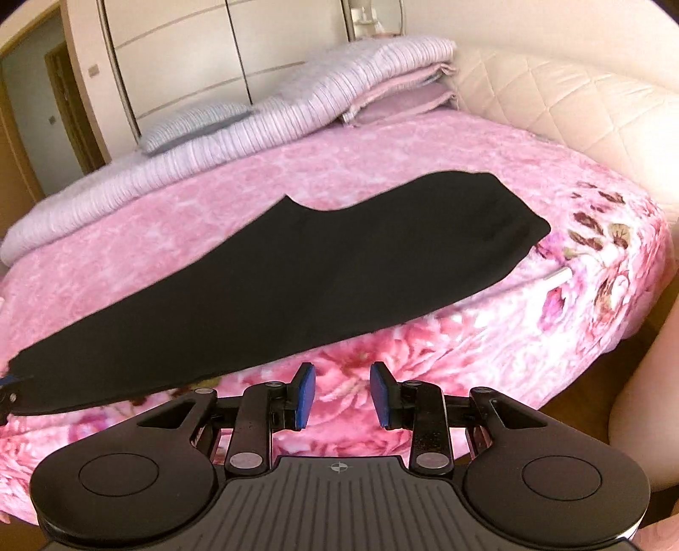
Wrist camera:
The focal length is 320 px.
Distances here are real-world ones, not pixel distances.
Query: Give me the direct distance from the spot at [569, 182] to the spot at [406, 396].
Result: 62.3 centimetres
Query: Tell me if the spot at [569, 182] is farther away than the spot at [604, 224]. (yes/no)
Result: Yes
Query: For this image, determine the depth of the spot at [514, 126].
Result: 74.9 centimetres
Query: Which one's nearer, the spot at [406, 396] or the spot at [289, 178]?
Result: The spot at [406, 396]
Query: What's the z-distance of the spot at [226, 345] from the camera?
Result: 32.1 centimetres
